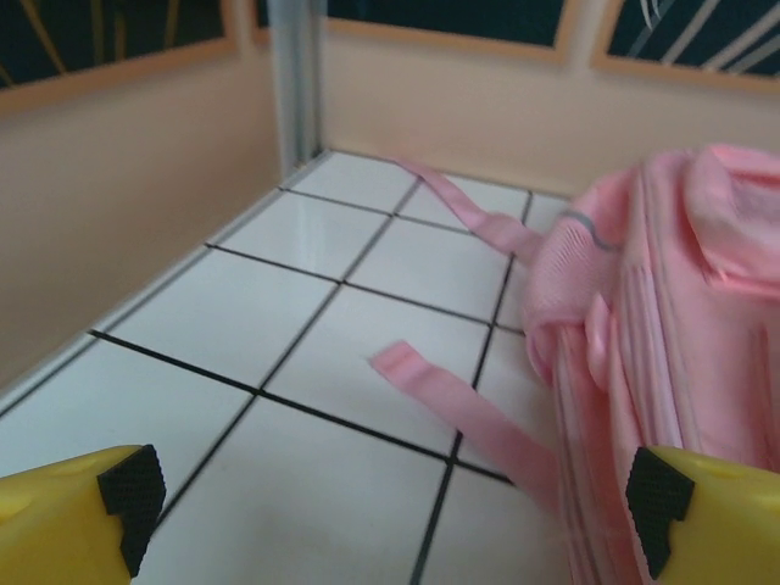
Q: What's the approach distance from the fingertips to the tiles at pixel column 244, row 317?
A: 7.3 in along the approach axis.
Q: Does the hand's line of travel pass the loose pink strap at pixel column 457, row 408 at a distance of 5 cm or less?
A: nope
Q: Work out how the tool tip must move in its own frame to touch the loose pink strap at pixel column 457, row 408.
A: Move 1.3 in to the right, 3.4 in down and 4.8 in forward.
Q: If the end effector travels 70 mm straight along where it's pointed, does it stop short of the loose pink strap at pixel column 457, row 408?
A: yep
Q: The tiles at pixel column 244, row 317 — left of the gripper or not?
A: yep
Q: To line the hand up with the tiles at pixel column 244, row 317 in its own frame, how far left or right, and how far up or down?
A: To line the gripper up with the tiles at pixel column 244, row 317 in its own frame, it should move 3.5 in to the left and 2.7 in down.
